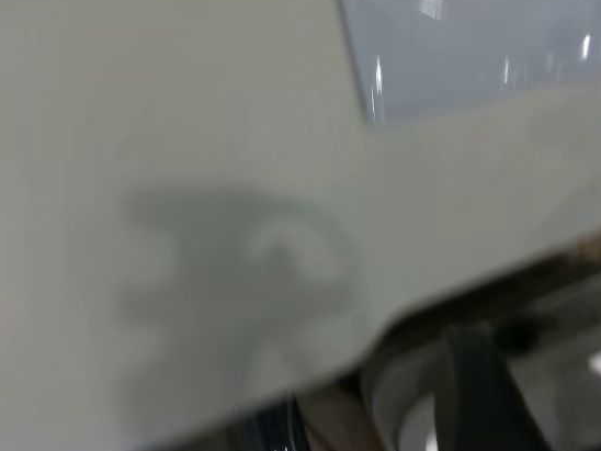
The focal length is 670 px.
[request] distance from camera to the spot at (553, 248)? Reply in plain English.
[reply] The range from the camera to the spot at (553, 248) is 52.6 centimeters.
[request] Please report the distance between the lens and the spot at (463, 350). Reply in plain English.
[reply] Along the camera's viewing axis, the spot at (463, 350) is 11.1 centimeters out.
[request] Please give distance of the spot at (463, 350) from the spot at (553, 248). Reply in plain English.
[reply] The direct distance between the spot at (463, 350) and the spot at (553, 248) works out to 44.8 centimeters.
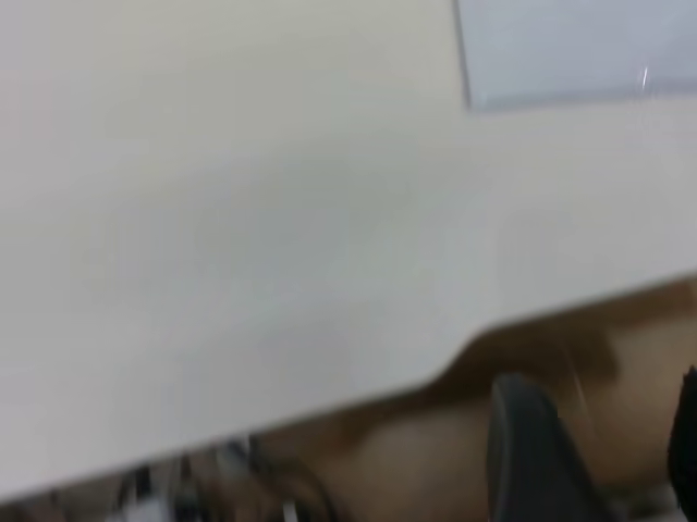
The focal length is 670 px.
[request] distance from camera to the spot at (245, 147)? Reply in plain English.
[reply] The range from the camera to the spot at (245, 147) is 49.4 centimeters.
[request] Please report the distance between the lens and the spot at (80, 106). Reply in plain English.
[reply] Along the camera's viewing axis, the spot at (80, 106) is 50.6 centimeters out.
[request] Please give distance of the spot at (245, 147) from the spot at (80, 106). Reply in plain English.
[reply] The direct distance between the spot at (245, 147) and the spot at (80, 106) works out to 13.0 centimeters.
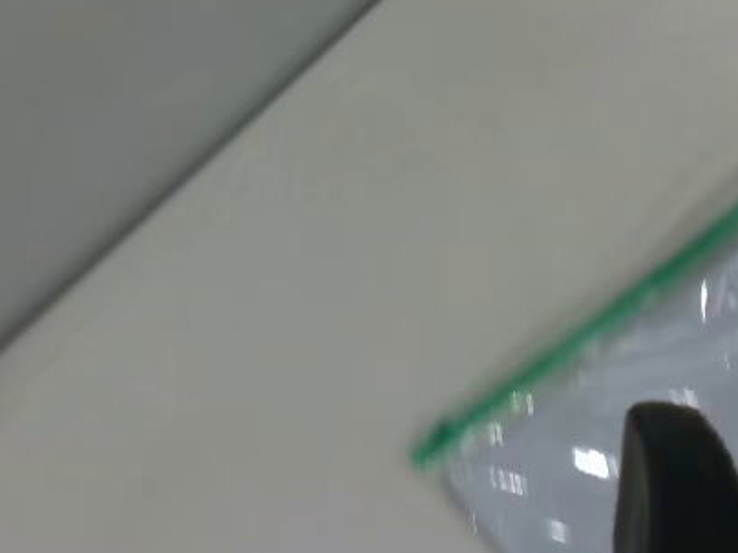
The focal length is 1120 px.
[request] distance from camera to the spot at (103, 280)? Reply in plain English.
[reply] The range from the camera to the spot at (103, 280) is 59.4 centimeters.
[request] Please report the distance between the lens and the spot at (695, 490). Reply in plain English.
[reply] Along the camera's viewing axis, the spot at (695, 490) is 10.2 centimeters out.
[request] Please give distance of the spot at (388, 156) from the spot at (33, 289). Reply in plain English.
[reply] The direct distance between the spot at (388, 156) and the spot at (33, 289) works out to 19.4 centimeters.
